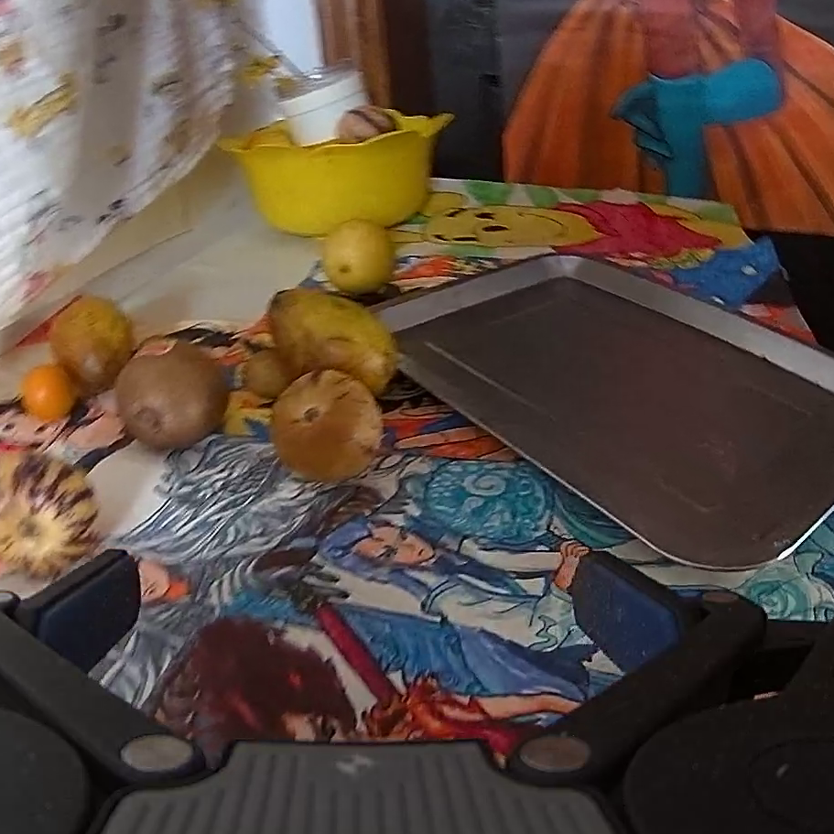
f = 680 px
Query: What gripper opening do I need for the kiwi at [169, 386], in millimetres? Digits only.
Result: 54
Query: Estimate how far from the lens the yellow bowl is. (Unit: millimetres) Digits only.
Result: 574
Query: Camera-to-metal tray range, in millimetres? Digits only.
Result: 289
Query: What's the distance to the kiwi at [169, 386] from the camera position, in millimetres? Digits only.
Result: 310
